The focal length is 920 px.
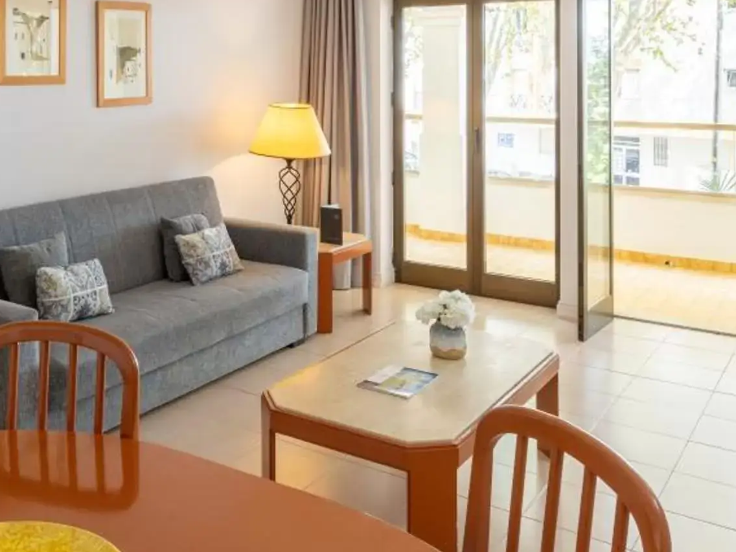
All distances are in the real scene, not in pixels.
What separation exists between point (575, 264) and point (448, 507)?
3.41 meters

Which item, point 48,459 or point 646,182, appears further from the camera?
point 646,182

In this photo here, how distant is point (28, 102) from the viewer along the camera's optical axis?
13.8ft

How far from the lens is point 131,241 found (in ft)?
15.3

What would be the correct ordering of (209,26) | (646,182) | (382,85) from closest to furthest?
(209,26) < (382,85) < (646,182)

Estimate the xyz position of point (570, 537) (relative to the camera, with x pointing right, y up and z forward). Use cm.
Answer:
(62, -84, 332)

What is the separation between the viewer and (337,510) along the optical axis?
1562mm

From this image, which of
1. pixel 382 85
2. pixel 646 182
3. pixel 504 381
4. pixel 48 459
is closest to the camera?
pixel 48 459

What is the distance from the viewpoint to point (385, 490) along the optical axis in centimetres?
355

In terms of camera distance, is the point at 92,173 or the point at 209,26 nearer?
the point at 92,173

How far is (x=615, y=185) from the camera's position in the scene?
6961mm

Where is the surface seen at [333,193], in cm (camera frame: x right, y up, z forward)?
(-26, 58, 653)

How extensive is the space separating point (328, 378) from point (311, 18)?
3.81m

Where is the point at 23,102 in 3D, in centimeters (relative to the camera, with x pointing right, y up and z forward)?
(-166, 83, 418)

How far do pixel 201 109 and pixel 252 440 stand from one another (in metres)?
2.42

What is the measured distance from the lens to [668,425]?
4411mm

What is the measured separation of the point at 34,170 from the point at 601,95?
3396 mm

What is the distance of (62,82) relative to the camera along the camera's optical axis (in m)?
4.39

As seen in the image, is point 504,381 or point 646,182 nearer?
point 504,381

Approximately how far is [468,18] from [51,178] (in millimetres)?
3118

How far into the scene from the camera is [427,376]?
136 inches

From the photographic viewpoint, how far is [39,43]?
4211 mm

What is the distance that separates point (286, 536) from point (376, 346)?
7.53ft
